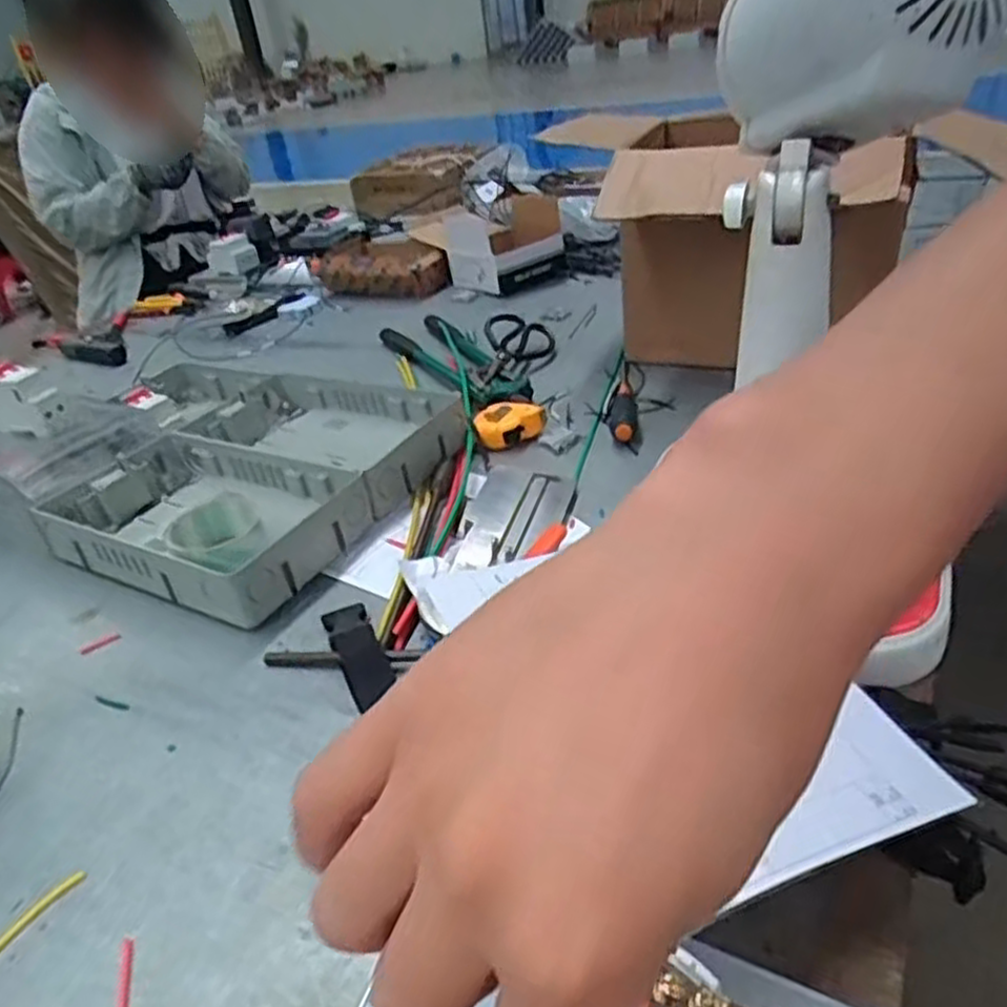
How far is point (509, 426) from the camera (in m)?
0.884
